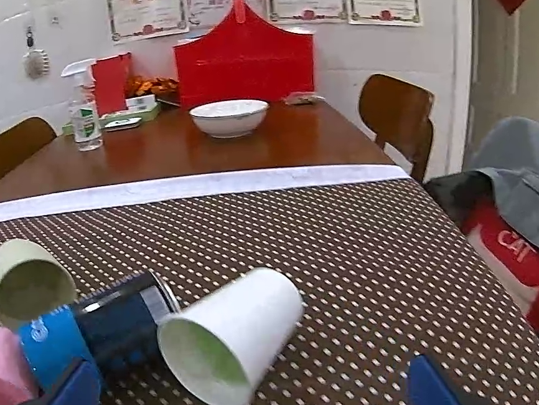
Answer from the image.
Prompt: With the gripper camera view in mind, would the white paper cup near x=229, y=336 be wider than 51 millimeters?
Response: Yes

Prompt: From the camera's view, to reach the pale green cup near x=27, y=286, which way must the white bowl near x=229, y=116 travel horizontally?
Response: Left

Prompt: Which horizontal direction does the white paper cup near x=229, y=336 take toward the pale green cup near x=27, y=286 in this image, right or left?
Response: Left

Prompt: To reach where the white paper cup near x=229, y=336 sits, must the white bowl near x=229, y=116 move closer to the camera or farther from the camera?
Response: Closer

Prompt: The white bowl near x=229, y=116 is fixed. To meet it, should the pale green cup near x=27, y=286 go farther from the camera or closer to the camera? Reply with one of those two words.
Response: Farther

Prompt: Toward the pale green cup near x=27, y=286 in the image: is the white bowl near x=229, y=116 moved up or down?
Response: Down

